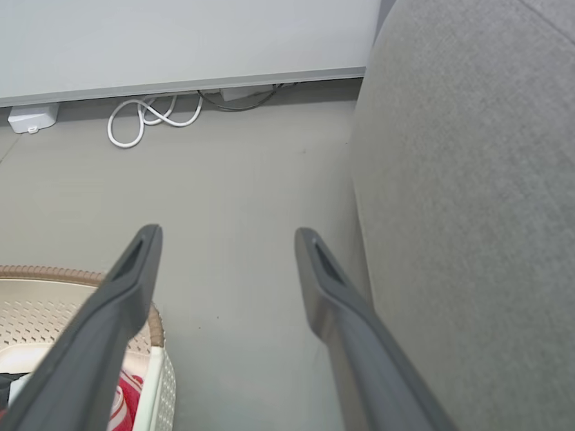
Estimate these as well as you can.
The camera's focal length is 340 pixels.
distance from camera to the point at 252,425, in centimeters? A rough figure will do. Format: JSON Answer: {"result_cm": 34}
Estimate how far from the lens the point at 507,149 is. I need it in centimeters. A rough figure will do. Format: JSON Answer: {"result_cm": 16}
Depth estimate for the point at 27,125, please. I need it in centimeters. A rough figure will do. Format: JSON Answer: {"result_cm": 64}
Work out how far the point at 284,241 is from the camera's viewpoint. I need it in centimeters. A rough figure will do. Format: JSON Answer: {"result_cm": 49}
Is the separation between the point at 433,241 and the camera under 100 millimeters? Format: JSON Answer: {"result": false}
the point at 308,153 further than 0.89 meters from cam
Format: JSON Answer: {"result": false}
